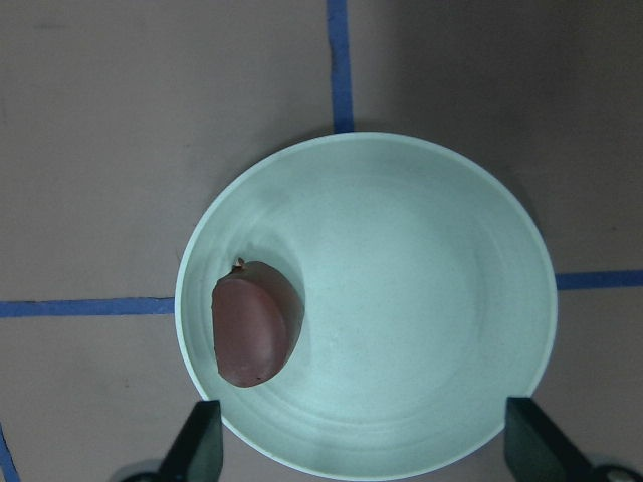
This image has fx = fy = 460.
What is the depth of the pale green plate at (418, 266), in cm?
23.8
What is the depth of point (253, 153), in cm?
24.8
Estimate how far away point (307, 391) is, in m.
0.28
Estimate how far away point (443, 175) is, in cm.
23.2
